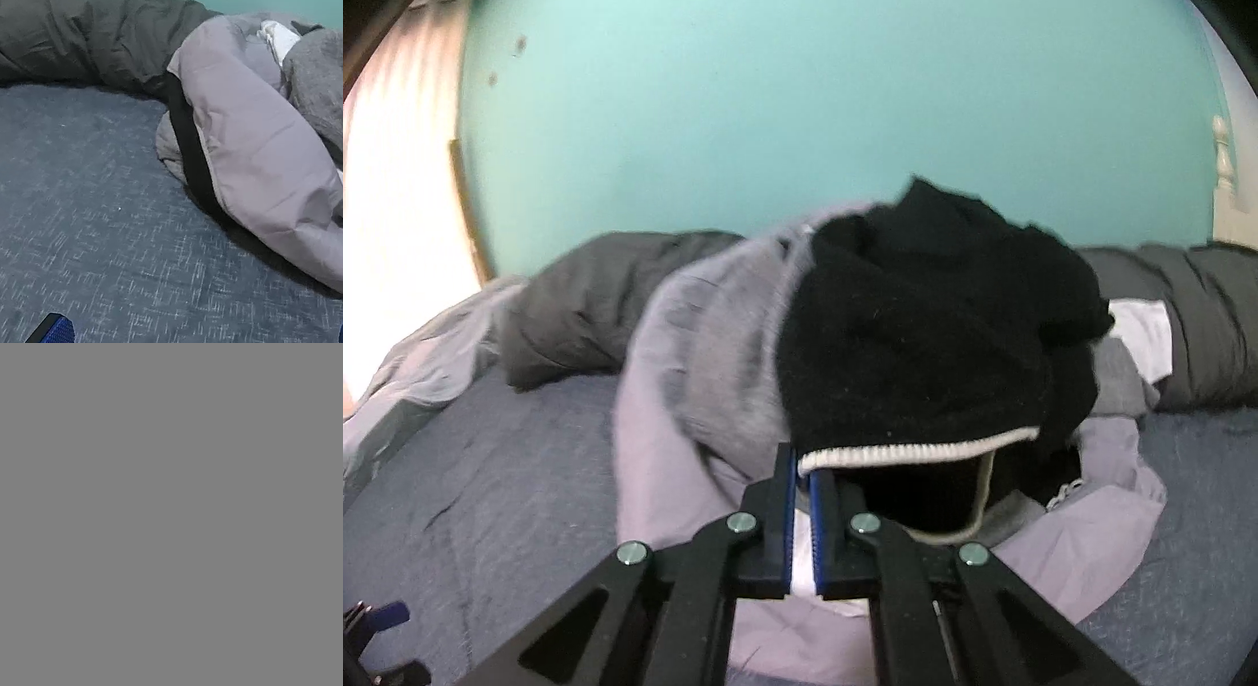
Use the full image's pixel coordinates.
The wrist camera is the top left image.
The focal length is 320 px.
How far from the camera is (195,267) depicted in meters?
0.29

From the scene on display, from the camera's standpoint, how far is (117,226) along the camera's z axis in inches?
12.72

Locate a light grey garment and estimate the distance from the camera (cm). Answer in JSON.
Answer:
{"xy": [258, 157], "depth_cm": 30.7}

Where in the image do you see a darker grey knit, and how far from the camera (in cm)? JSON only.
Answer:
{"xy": [341, 100], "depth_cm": 32.2}

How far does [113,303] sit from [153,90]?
1.285 ft

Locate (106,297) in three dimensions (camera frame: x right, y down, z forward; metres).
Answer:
(-0.056, 0.103, 0.251)

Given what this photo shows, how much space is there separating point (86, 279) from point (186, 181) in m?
0.18

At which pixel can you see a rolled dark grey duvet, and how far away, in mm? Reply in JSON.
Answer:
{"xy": [59, 26], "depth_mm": 499}

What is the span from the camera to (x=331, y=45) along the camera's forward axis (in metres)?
0.38

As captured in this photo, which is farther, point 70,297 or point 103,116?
point 103,116

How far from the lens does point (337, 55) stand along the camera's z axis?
363 mm

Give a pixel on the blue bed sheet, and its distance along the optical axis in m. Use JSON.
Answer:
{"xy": [48, 230], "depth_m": 0.301}

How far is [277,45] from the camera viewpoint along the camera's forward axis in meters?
0.48

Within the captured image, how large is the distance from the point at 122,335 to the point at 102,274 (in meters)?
0.06

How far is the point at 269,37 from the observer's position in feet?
1.70

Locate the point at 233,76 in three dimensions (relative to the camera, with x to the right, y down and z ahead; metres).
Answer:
(0.069, -0.111, 0.358)

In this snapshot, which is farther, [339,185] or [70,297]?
[339,185]

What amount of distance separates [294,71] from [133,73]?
0.907 ft

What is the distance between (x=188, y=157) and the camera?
38.0 centimetres

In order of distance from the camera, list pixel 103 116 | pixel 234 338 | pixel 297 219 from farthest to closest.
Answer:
pixel 103 116
pixel 297 219
pixel 234 338

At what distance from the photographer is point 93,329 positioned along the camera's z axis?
22.4cm
